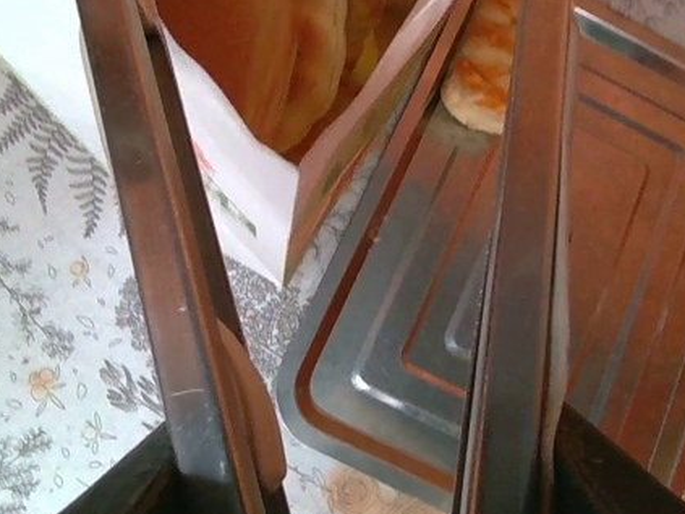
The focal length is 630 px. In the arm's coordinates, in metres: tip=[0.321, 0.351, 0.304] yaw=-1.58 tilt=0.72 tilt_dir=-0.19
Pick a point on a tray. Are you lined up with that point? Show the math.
Tray: pixel (679, 145)
Going straight down, the gripper lands at: (291, 376)
Offset right in the image ≈ 0.271 m
Offset up in the image ≈ 0.153 m
Image right, in the arm's axes = (cos(yaw), sin(yaw)) = (cos(-1.58), sin(-1.58)) = (-0.009, -1.000)
Image up, in the arm's axes = (-sin(yaw), cos(yaw)) = (1.000, -0.009)
Move = offset right * image right + offset up * image up = 0.271 * (-0.009, -1.000) + 0.153 * (1.000, -0.009) = (0.151, -0.272) m
Goal = tip + move = (0.321, 0.351) + (0.151, -0.272) = (0.472, 0.079) m
Length of the move = sqrt(0.151^2 + (-0.272)^2) = 0.311 m
Lined up (within 0.02 m)? 0.311 >= 0.02, so no
